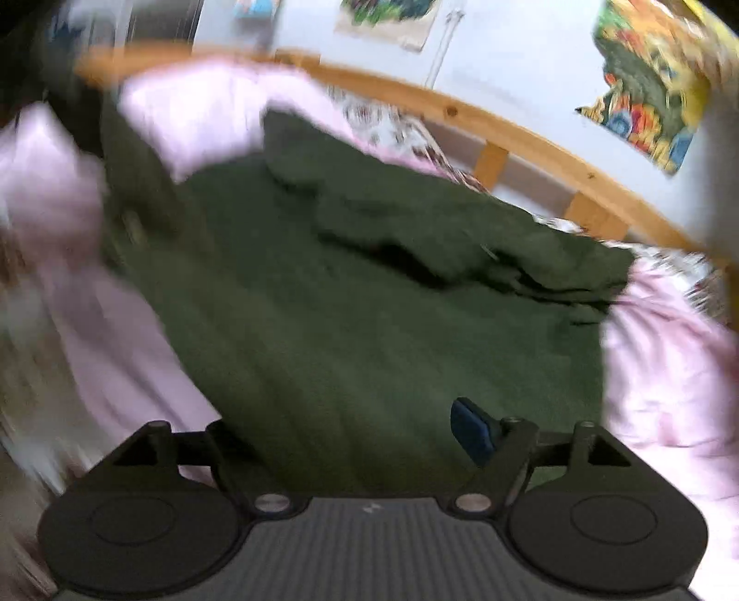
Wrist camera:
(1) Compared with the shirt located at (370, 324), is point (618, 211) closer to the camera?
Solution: Nope
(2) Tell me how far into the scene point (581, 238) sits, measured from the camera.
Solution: About 14.4 in
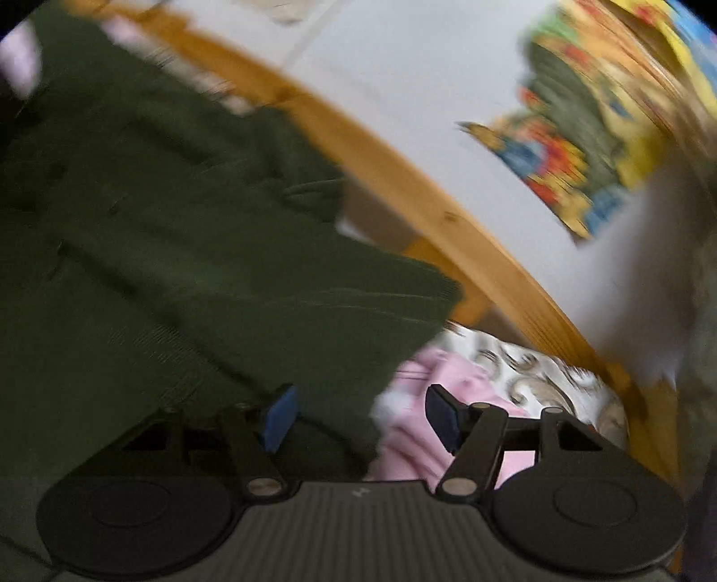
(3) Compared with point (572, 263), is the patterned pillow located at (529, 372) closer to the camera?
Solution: Yep
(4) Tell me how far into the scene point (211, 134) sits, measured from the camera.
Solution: About 12.3 in
